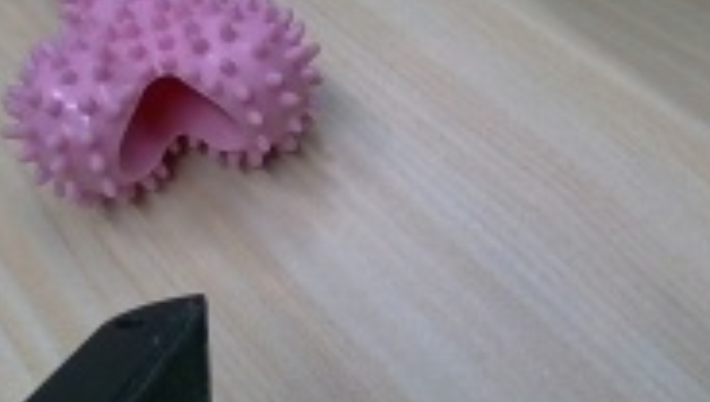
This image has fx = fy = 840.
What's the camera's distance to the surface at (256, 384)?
Around 14.7cm.
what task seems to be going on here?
the gripper seems to be near an object on the table, perhaps about to pick it up.
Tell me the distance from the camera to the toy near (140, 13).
Roughly 16.3cm.
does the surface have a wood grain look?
yes, it does
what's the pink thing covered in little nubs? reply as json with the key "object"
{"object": "spiky rubber toy"}
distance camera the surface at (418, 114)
Around 18.0cm.
